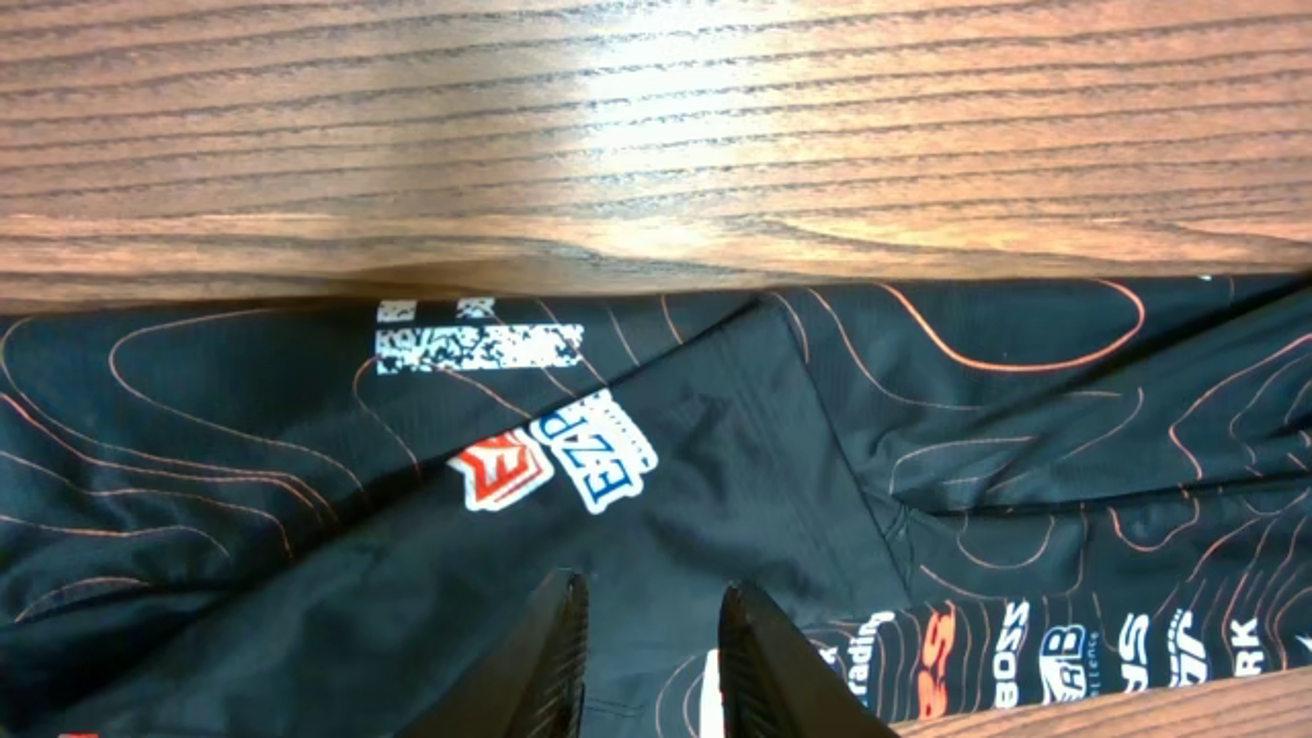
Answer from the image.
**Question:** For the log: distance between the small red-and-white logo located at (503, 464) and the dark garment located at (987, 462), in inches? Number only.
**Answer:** 6.0

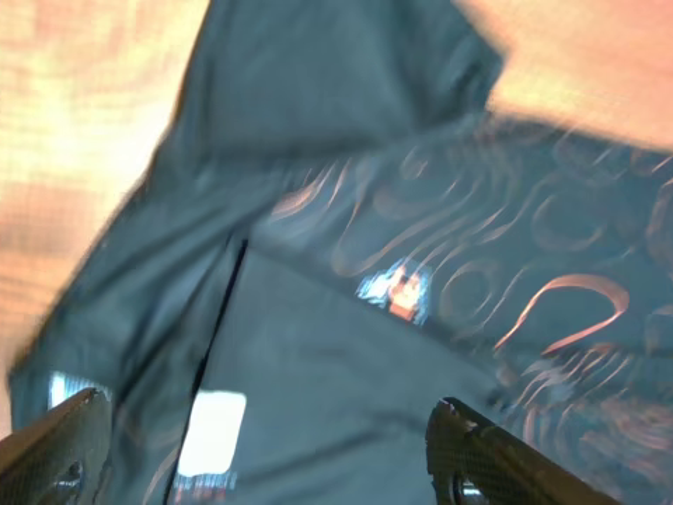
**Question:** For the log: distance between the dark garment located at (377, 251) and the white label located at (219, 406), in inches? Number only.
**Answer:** 5.1

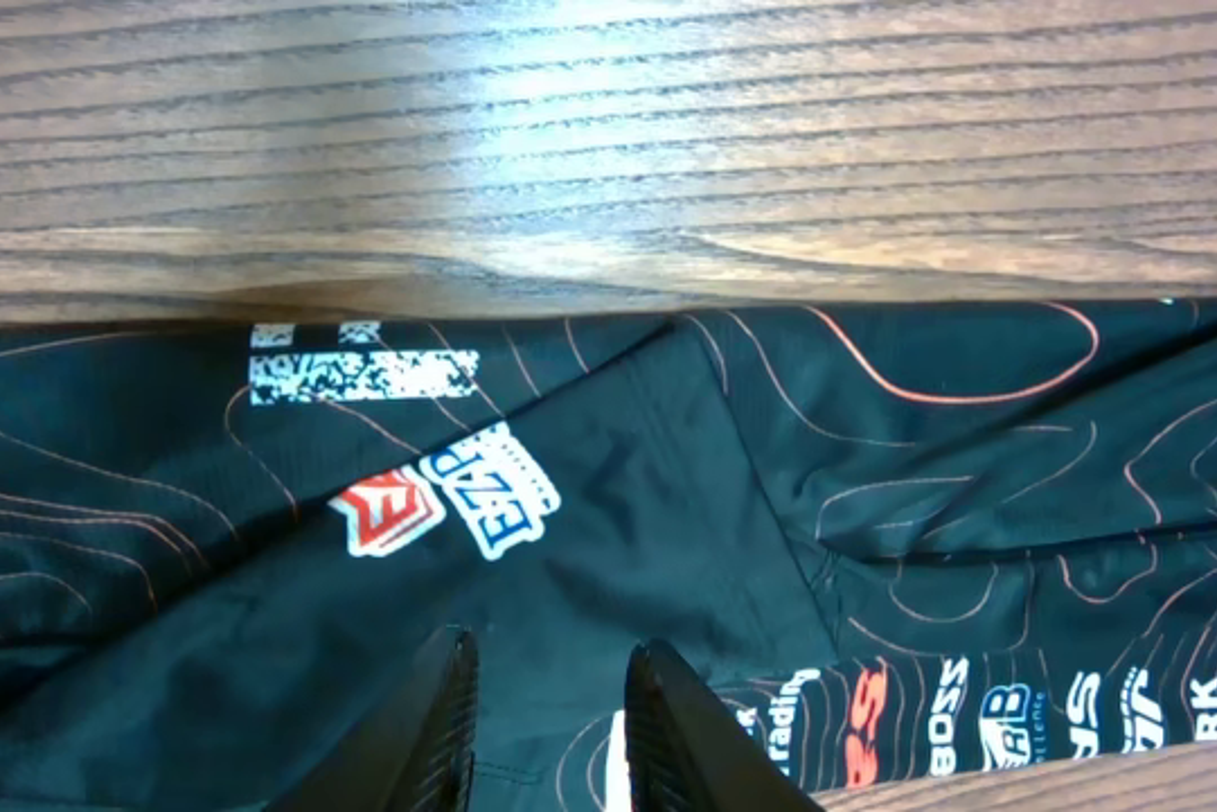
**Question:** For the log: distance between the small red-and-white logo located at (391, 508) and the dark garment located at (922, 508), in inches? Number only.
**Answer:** 6.0

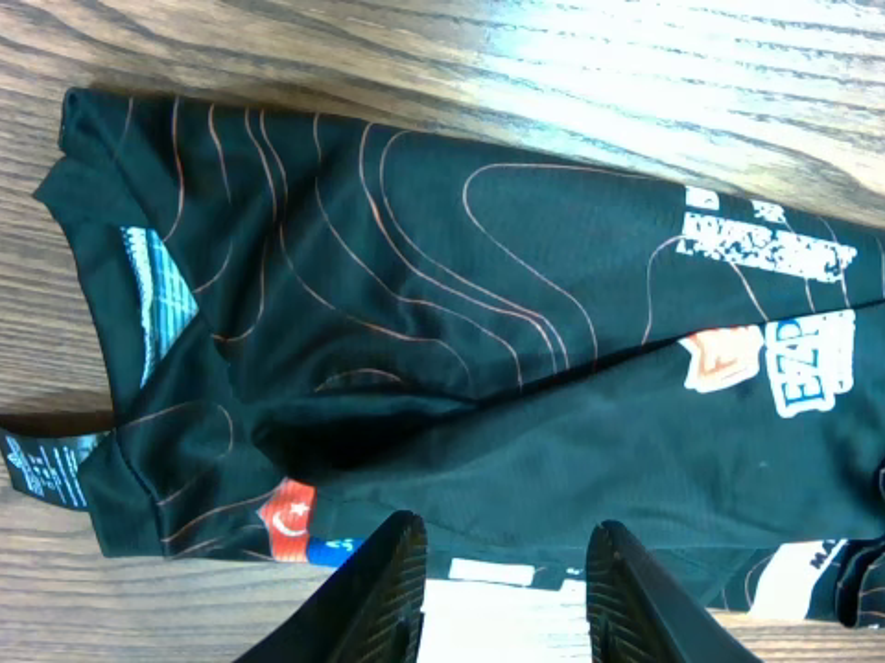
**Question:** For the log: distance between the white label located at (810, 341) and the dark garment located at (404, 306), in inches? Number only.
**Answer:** 4.8

